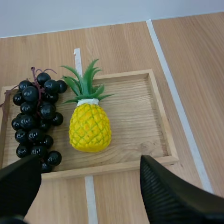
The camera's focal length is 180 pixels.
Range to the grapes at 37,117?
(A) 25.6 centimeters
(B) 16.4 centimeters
(A) 25.6 centimeters
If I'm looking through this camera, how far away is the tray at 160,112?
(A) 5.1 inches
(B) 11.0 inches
(B) 11.0 inches
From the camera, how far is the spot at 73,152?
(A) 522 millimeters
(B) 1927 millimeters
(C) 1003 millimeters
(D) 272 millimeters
(D) 272 millimeters
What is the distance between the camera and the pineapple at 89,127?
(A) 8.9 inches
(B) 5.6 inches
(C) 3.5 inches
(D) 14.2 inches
(A) 8.9 inches
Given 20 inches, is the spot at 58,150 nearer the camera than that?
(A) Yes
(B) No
(A) Yes
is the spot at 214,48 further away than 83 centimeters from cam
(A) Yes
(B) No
(B) No
